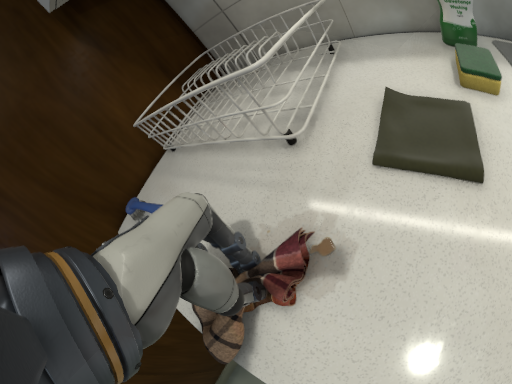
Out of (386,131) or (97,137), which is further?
(97,137)

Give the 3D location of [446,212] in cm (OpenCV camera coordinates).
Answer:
(16.1, 1.7, 12.3)

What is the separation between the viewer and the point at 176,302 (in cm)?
7.6

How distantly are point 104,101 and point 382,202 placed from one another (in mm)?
602

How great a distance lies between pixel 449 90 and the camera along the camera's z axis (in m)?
0.166

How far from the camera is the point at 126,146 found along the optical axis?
0.466 m

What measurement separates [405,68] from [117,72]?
0.640 meters

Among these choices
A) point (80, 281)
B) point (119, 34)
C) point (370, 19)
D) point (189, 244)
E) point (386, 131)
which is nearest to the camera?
point (80, 281)

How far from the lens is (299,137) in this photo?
10.63 inches

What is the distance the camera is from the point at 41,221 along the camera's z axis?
30.4cm

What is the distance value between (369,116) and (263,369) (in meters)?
0.297

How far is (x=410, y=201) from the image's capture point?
0.486ft

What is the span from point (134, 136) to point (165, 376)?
0.945m

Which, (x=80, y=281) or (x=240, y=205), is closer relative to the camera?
(x=80, y=281)

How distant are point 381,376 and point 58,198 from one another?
0.631m

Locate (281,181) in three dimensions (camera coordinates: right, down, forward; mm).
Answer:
(30, -12, 245)

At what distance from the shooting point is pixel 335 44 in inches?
15.06

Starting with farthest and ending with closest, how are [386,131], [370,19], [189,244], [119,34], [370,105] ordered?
[119,34] → [370,19] → [370,105] → [386,131] → [189,244]

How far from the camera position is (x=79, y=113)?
35.2cm

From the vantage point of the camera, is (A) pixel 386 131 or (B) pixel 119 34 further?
(B) pixel 119 34

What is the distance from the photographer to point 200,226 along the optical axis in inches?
4.54

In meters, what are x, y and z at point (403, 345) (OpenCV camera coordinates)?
(0.106, 0.110, 0.093)

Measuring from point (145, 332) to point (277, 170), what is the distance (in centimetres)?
22.7
